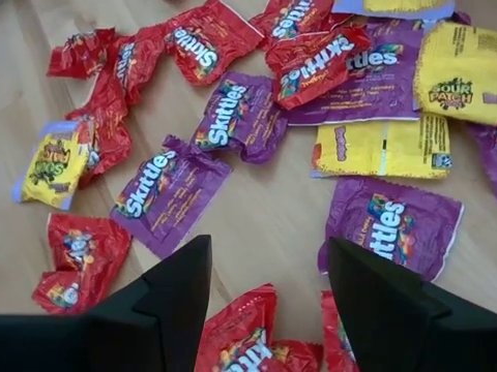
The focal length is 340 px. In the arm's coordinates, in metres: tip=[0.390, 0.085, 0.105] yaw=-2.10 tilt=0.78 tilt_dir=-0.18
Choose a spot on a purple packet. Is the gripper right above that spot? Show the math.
Purple packet: pixel (166, 196)
Spot straight below the gripper: (315, 278)
Error right in the image ≈ -0.102 m
Error up in the image ≈ 0.060 m
Image right, in the arm's axes = (cos(yaw), sin(yaw)) = (cos(-2.10), sin(-2.10)) = (-0.505, -0.863)
Image up, in the arm's axes = (-sin(yaw), cos(yaw)) = (0.863, -0.505)
Move = error right × image right + error up × image up = -0.102 × (-0.505, -0.863) + 0.060 × (0.863, -0.505) = (0.103, 0.058) m
New position = tip + move = (0.390, 0.085) + (0.103, 0.058) = (0.493, 0.143) m
Length of the move = √(0.103² + 0.058²) = 0.118 m
Lined up (within 0.02 m)? 0.118 ≥ 0.02, so no
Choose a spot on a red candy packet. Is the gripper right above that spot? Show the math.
Red candy packet: pixel (78, 58)
Spot straight below the gripper: (315, 278)
Error right in the image ≈ -0.200 m
Error up in the image ≈ 0.204 m
Image right, in the arm's axes = (cos(yaw), sin(yaw)) = (cos(-2.10), sin(-2.10)) = (-0.505, -0.863)
Image up, in the arm's axes = (-sin(yaw), cos(yaw)) = (0.863, -0.505)
Move = error right × image right + error up × image up = -0.200 × (-0.505, -0.863) + 0.204 × (0.863, -0.505) = (0.277, 0.070) m
New position = tip + move = (0.390, 0.085) + (0.277, 0.070) = (0.667, 0.155) m
Length of the move = √(0.277² + 0.070²) = 0.286 m
Lined up (within 0.02 m)? 0.286 ≥ 0.02, so no
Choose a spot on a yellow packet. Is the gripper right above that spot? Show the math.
Yellow packet: pixel (398, 149)
Spot straight below the gripper: (315, 278)
Error right in the image ≈ 0.058 m
Error up in the image ≈ 0.076 m
Image right, in the arm's axes = (cos(yaw), sin(yaw)) = (cos(-2.10), sin(-2.10)) = (-0.505, -0.863)
Image up, in the arm's axes = (-sin(yaw), cos(yaw)) = (0.863, -0.505)
Move = error right × image right + error up × image up = 0.058 × (-0.505, -0.863) + 0.076 × (0.863, -0.505) = (0.036, -0.088) m
New position = tip + move = (0.390, 0.085) + (0.036, -0.088) = (0.426, -0.003) m
Length of the move = √(0.036² + (-0.088)²) = 0.095 m
Lined up (within 0.02 m)? 0.095 ≥ 0.02, so no
